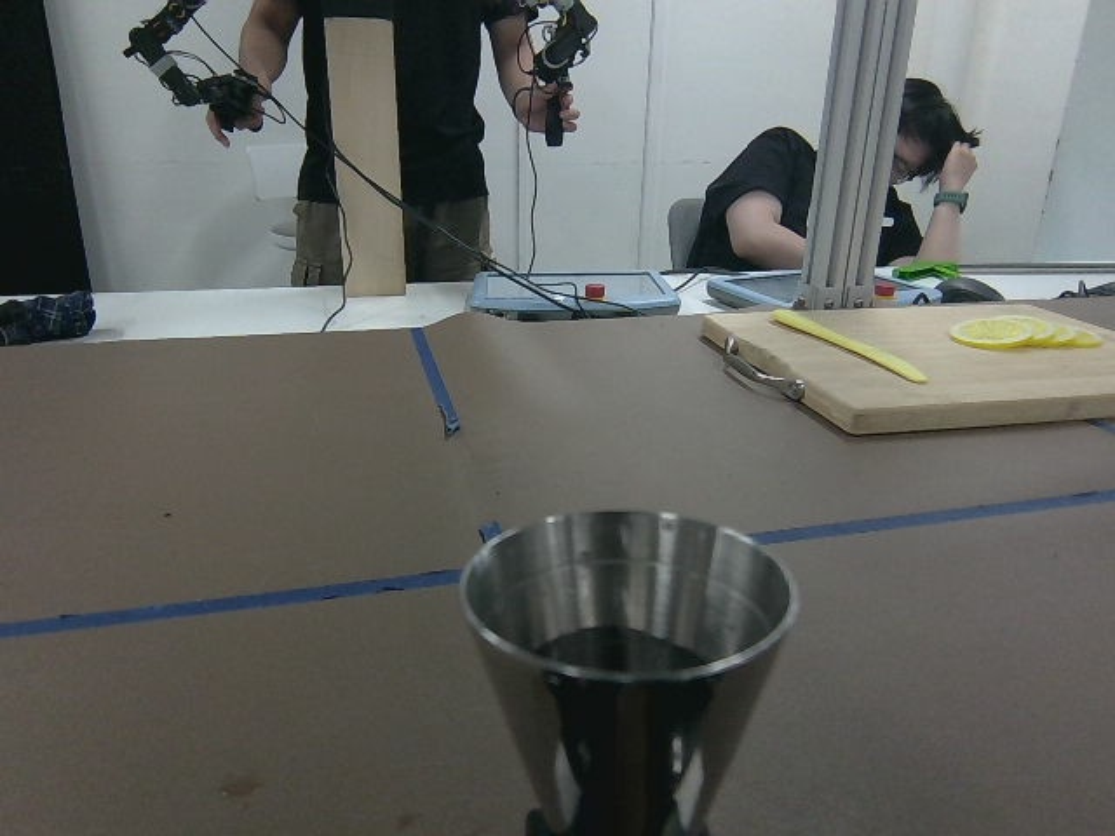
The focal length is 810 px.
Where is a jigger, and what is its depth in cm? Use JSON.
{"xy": [629, 627], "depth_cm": 20.3}
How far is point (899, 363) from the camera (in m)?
0.554
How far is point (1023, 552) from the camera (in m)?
0.363
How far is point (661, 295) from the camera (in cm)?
116.7
